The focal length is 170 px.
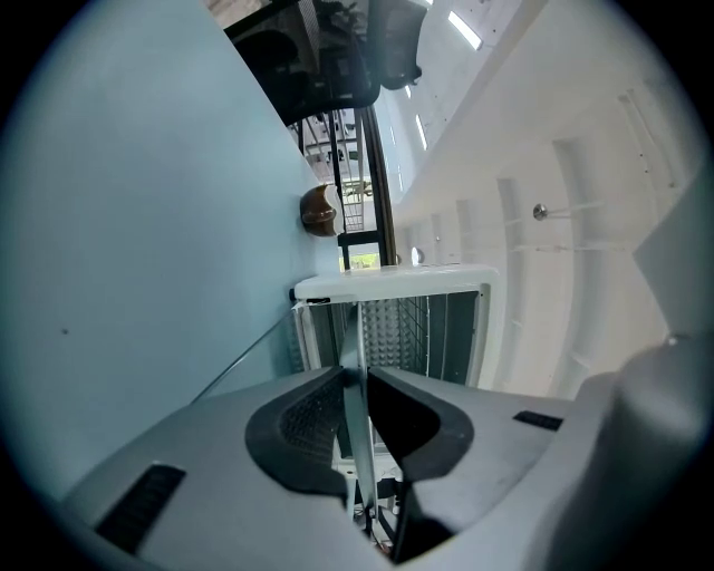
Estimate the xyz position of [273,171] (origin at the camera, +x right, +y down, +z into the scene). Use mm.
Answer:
(-116, -165, 200)

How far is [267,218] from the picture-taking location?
0.18 metres

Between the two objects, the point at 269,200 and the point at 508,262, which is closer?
the point at 269,200

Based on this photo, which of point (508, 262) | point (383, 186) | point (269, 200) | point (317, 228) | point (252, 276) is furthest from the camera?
point (508, 262)

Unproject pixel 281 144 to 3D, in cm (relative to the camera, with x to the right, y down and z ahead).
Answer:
(-12.1, -23.6, 21.8)

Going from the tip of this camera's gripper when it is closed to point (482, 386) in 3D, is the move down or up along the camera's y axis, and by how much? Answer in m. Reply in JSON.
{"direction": "down", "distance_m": 0.101}

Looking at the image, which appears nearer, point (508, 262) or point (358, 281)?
point (358, 281)

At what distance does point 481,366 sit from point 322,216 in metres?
0.34

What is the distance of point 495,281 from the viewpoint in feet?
0.59

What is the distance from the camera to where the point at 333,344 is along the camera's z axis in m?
0.27

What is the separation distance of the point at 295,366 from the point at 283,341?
4.3cm

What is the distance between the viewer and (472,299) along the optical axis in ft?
0.67

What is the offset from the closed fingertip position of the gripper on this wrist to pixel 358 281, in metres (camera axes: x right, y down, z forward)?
(-0.004, -0.059, 0.085)

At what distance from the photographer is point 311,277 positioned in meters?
0.34

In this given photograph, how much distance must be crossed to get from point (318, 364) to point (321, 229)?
23.4 cm

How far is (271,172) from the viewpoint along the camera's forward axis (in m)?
0.19

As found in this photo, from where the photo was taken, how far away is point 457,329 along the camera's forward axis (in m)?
0.24

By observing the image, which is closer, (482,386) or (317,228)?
(482,386)

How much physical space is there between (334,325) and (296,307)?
0.09 meters

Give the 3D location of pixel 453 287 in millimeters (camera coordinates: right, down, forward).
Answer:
(121, 1, 190)

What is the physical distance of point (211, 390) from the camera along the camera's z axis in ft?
0.28

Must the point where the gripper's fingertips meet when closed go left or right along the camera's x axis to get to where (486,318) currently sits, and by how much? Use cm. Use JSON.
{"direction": "right", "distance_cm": 16.7}

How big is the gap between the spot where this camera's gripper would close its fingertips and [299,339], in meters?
0.11

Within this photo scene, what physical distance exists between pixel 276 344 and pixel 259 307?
0.166 feet

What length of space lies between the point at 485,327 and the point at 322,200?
12.75 inches

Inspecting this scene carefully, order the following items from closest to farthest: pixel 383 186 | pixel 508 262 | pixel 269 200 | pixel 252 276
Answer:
1. pixel 252 276
2. pixel 269 200
3. pixel 383 186
4. pixel 508 262

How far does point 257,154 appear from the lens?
0.516 ft
